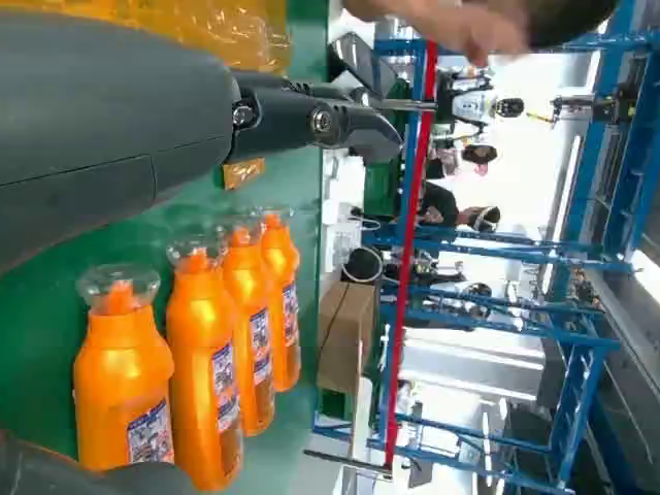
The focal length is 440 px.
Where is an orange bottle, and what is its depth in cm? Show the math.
Location: (140, 401)
Endpoints: (73, 368), (172, 366)
Span in pixels = √((172 - 73)² + (368 - 366)²) = 99 px
True span ≈ 7.7 cm
Distance = focal length × true span / span in pixels = 440 × 7.7 / 99 = 34.2 cm
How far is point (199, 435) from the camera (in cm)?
47.1
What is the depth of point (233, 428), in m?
0.504
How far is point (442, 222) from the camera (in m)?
3.069
